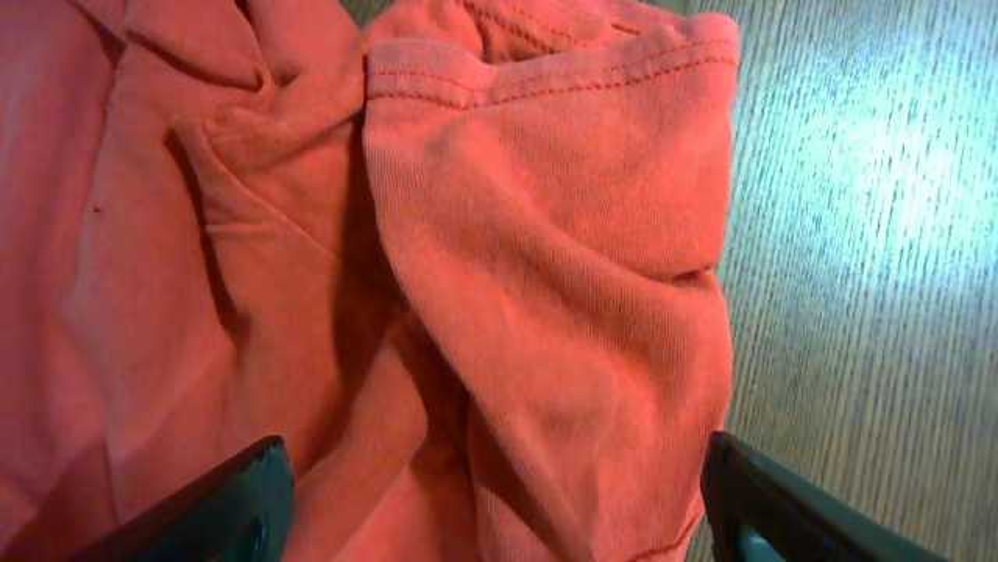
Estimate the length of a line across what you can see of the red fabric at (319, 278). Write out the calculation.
Actual size ≈ 16.5 cm
Edges: (67, 276), (715, 283)
Size in pixels = √((715 − 67)² + (283 − 276)²) = 648 px
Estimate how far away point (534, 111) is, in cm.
13.0
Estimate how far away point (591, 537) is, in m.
0.110
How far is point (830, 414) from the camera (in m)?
0.138
